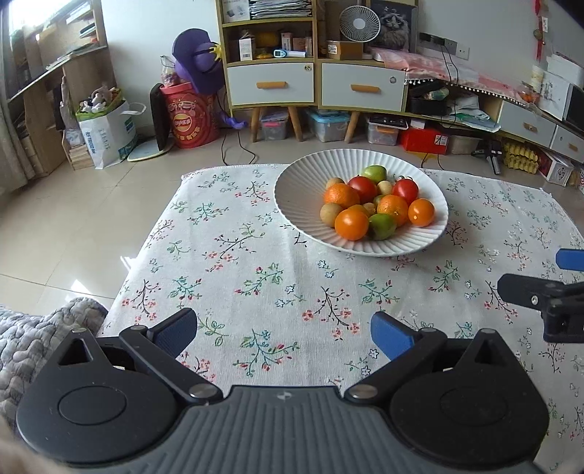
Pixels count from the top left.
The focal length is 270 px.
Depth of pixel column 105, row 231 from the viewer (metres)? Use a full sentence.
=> From the lens, pixel column 105, row 231 is about 0.869 m away.
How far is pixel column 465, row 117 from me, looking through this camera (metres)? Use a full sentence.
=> The distance from the camera to pixel column 465, row 117 is 0.930 m.
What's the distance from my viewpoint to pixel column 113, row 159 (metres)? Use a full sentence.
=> From the viewpoint of this photo, pixel column 113, row 159 is 1.222 m away.
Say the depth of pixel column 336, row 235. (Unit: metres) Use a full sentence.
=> In this image, the depth of pixel column 336, row 235 is roughly 0.275 m.
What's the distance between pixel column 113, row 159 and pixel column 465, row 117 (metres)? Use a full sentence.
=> As the crow flies, pixel column 113, row 159 to pixel column 465, row 117 is 1.791 m.
